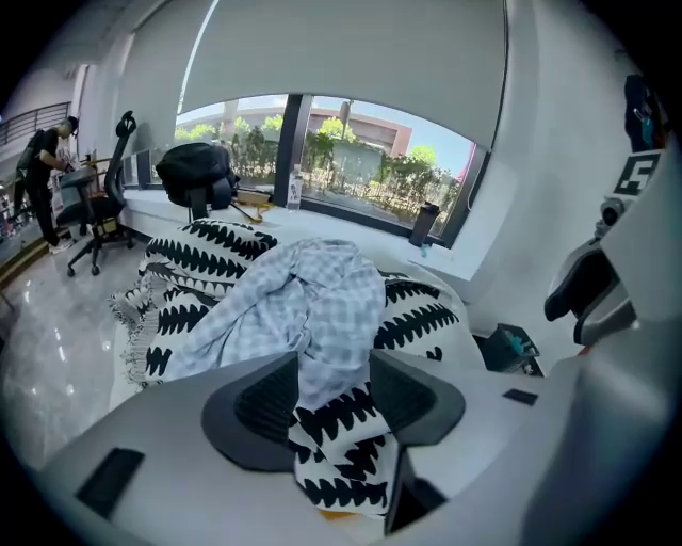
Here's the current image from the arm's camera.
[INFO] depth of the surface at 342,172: 73.9 cm
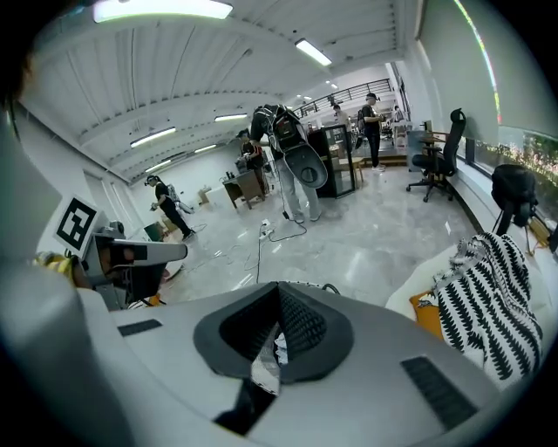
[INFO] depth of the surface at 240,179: 254.6 cm
